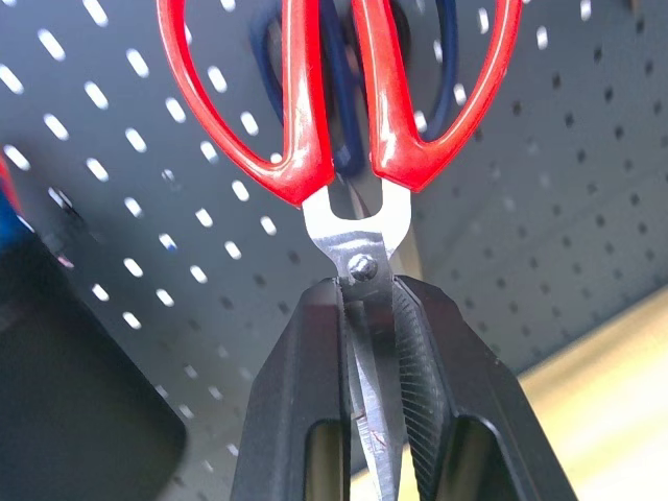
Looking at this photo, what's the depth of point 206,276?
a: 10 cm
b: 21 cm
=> b: 21 cm
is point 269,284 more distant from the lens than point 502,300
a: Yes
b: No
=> b: No
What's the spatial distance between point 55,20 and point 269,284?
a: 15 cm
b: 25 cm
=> a: 15 cm
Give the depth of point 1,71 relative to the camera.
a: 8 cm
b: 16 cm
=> b: 16 cm
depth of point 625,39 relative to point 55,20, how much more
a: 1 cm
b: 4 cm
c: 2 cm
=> b: 4 cm
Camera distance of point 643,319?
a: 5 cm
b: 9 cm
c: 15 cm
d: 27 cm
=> d: 27 cm
